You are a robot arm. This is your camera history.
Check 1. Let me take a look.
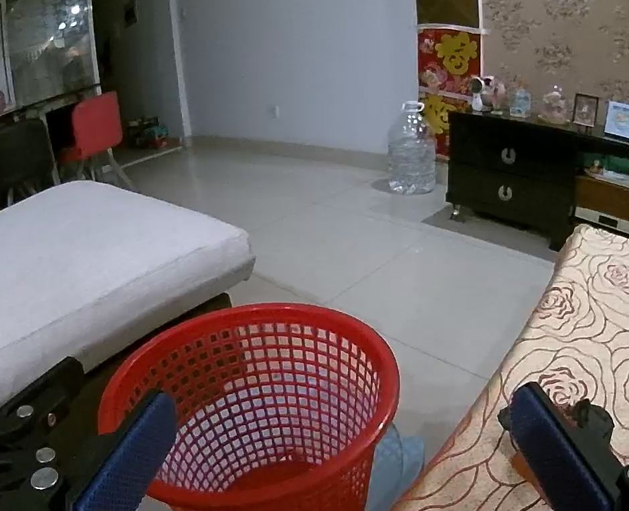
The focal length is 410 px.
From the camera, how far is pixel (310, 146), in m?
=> About 2.62 meters.
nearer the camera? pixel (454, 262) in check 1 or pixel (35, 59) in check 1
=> It's pixel (454, 262) in check 1.
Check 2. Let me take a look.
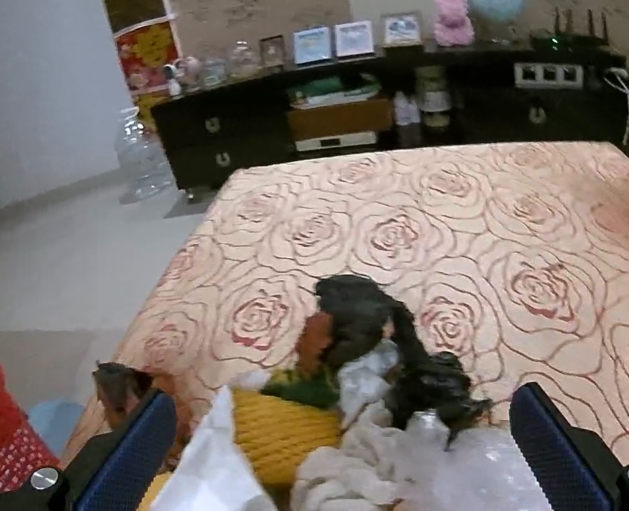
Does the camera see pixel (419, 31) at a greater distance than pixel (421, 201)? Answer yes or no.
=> Yes.
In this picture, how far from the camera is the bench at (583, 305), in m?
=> Close to 0.30 meters.
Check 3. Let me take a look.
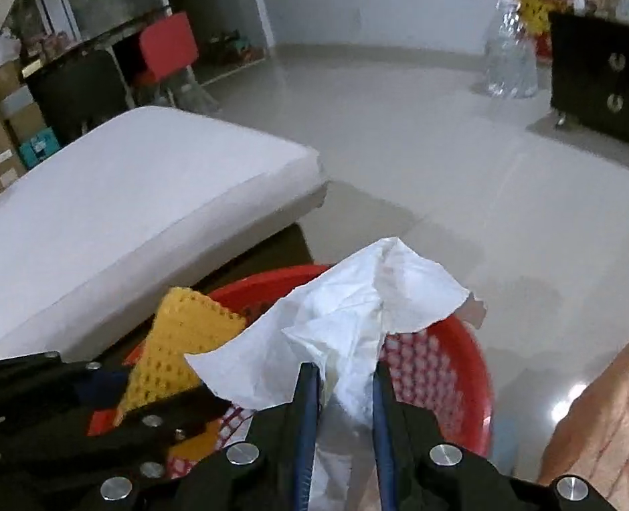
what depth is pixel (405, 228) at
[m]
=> 1.03 meters, roughly.
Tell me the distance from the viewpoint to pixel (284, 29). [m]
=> 3.13 meters or so.
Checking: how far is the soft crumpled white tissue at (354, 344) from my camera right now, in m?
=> It's 0.13 meters away.
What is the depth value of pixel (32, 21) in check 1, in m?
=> The camera is 2.33 meters from pixel (32, 21) in check 1.
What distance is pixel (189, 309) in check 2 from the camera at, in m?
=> About 0.41 meters from the camera.
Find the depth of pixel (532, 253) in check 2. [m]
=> It's about 0.37 meters away.
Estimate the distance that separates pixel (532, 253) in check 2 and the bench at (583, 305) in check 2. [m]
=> Somewhere around 0.08 meters.
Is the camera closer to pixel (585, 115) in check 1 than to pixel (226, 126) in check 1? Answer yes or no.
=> Yes.
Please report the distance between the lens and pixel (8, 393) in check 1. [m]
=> Estimated at 0.37 meters.
